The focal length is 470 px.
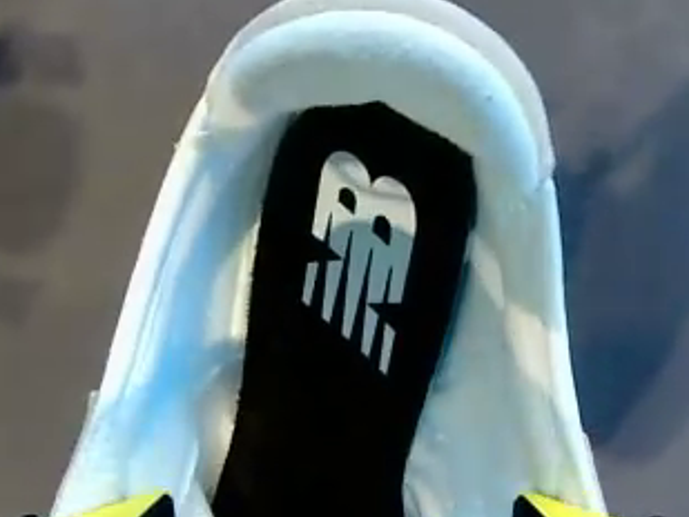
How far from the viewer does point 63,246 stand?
17.2cm

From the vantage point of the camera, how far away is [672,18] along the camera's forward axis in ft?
0.55

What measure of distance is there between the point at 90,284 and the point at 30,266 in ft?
0.11

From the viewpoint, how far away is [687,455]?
0.615 ft

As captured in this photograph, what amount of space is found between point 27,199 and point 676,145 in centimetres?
28.8

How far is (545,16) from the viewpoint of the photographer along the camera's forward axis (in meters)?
0.17

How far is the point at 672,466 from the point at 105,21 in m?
0.35

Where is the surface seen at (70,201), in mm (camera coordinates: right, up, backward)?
(-112, 27, -170)

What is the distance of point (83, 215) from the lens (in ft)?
0.56

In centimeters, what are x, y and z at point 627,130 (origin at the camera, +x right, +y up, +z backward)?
(12.1, 6.0, -17.2)

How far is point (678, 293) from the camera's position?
0.18 m

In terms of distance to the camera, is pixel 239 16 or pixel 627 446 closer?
pixel 239 16

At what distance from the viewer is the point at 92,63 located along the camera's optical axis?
16.5 centimetres

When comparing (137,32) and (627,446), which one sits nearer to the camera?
(137,32)

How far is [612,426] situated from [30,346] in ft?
0.89

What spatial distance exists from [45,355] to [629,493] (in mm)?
294

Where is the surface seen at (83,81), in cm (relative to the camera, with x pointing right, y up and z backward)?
(-10.7, 7.8, -16.6)

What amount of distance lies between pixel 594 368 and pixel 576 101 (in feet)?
0.38

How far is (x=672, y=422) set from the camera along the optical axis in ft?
0.61

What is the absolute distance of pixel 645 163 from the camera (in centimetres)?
17.4
